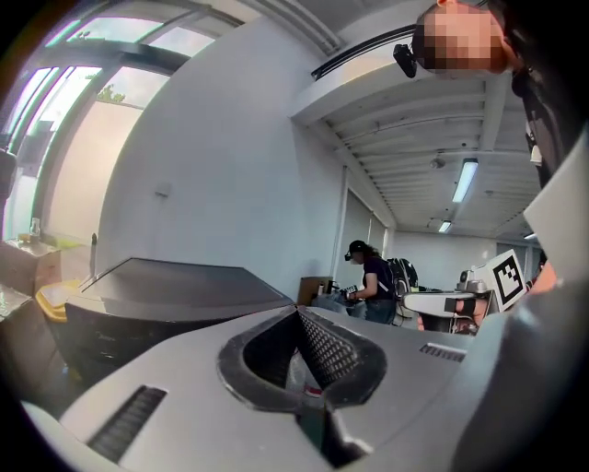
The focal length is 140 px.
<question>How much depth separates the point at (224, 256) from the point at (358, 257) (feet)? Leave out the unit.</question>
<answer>1.6</answer>
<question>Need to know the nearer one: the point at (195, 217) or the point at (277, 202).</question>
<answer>point at (195, 217)</answer>
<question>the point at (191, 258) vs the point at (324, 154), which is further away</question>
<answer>point at (324, 154)</answer>
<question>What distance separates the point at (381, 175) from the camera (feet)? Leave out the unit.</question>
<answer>7.6</answer>
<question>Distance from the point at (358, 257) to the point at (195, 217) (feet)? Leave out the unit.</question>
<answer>5.1</answer>
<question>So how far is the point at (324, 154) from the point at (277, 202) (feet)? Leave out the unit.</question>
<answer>3.5</answer>
